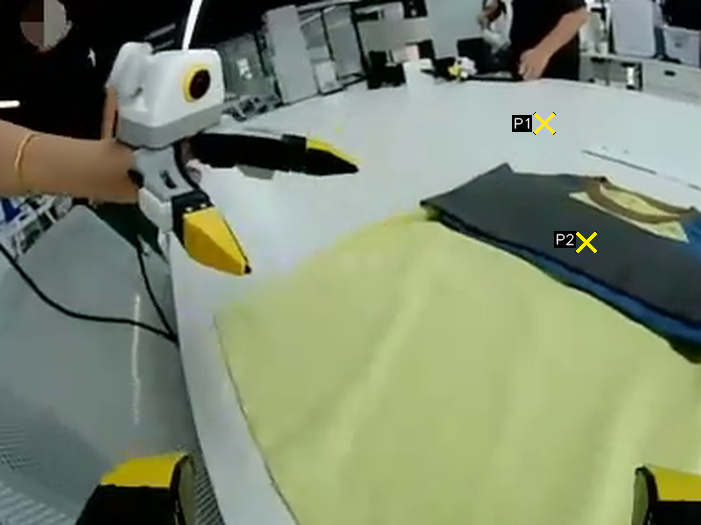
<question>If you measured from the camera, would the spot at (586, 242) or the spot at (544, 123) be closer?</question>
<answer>spot at (586, 242)</answer>
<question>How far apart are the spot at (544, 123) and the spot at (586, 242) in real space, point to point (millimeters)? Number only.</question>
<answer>433</answer>
